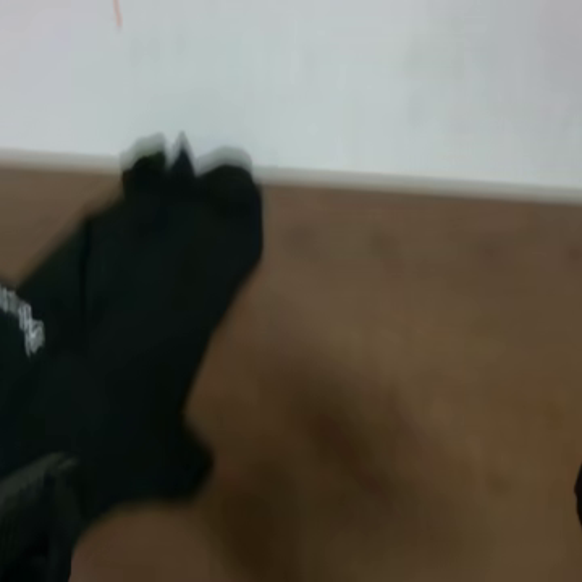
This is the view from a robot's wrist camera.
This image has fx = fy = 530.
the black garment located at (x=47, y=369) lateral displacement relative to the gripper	Left by 213 mm.
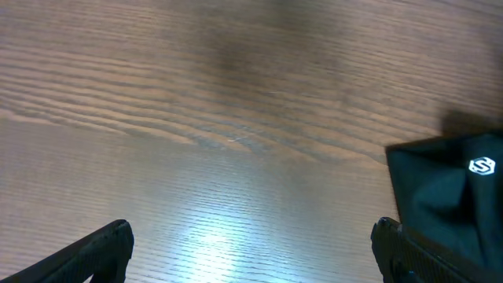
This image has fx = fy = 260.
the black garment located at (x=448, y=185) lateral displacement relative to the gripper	Right by 191 mm.
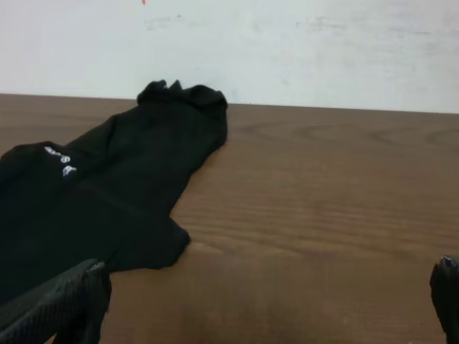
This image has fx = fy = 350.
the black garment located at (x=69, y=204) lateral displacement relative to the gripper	Left by 205 mm.
